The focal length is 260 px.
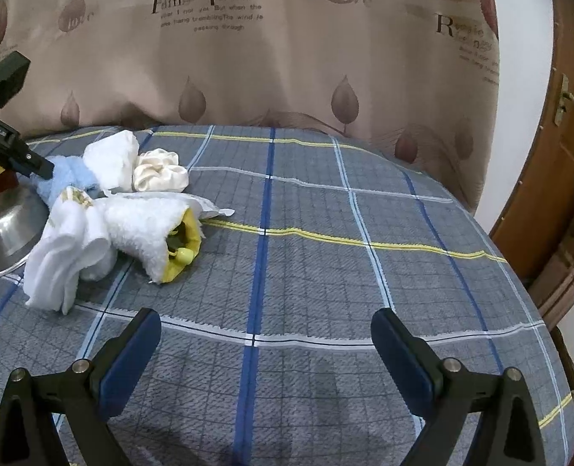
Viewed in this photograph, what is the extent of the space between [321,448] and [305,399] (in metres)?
0.03

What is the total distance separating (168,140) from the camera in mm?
367

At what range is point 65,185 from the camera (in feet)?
0.56

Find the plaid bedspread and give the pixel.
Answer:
[309,202]

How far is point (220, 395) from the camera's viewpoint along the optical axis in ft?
0.38

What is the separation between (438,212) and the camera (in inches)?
12.44

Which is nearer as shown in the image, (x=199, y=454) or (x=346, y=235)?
(x=199, y=454)

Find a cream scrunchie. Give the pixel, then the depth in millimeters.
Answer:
(160,175), 243 millimeters

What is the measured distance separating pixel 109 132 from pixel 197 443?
1.595ft

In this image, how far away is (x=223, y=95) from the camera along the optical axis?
1.262ft

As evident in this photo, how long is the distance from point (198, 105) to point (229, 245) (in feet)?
1.02

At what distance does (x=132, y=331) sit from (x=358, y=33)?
48.8 cm

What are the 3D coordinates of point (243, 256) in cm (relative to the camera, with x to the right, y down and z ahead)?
(-3.4, 1.9, 20.4)

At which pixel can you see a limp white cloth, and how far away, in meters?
(65, 253), 0.106 meters

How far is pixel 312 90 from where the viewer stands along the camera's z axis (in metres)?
0.40

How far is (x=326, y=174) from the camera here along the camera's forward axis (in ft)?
1.14

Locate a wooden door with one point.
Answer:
(554,160)

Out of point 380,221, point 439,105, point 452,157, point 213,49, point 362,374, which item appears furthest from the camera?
point 452,157

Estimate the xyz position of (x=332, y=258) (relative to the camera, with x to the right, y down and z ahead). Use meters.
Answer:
(0.039, 0.021, 0.221)

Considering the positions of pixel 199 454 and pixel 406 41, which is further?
pixel 406 41

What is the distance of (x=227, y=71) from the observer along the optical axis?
1.155ft
